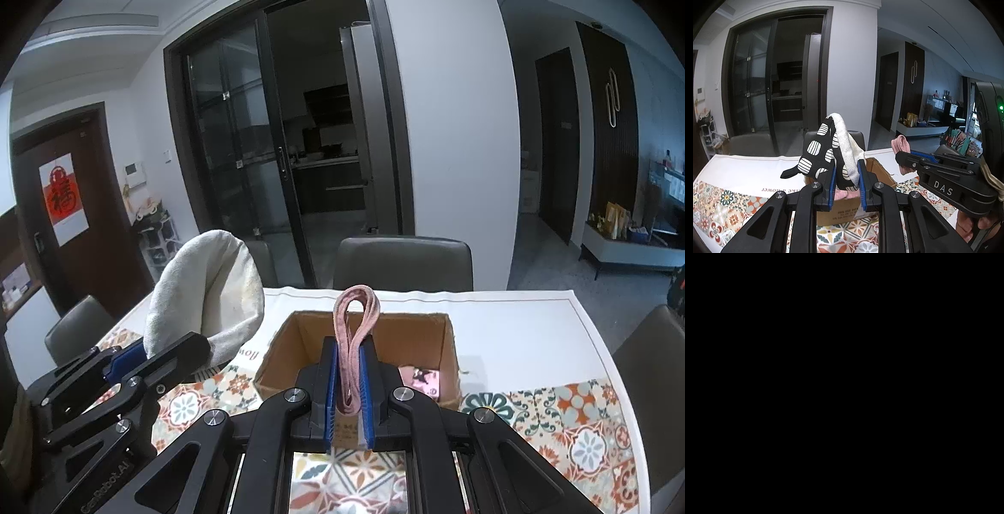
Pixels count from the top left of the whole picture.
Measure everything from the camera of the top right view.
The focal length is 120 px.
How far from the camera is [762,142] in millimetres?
591

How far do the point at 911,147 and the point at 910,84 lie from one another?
4.589 ft

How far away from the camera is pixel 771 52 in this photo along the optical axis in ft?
3.24

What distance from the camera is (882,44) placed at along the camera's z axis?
8.540 feet

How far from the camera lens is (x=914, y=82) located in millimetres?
2260

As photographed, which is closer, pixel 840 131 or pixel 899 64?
pixel 840 131

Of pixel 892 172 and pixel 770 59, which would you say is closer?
pixel 892 172

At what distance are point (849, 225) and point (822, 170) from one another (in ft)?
1.03

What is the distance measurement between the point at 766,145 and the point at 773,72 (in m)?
3.20

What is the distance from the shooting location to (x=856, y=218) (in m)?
0.30

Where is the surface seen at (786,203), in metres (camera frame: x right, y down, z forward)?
(-0.040, 0.047, 0.060)

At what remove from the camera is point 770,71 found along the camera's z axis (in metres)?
1.11

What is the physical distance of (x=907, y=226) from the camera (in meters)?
0.05

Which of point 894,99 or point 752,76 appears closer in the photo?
point 752,76

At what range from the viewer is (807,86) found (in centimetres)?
141.3

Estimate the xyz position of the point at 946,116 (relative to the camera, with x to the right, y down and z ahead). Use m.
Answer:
(3.071, -0.489, 2.704)

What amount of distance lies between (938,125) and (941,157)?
344.8cm
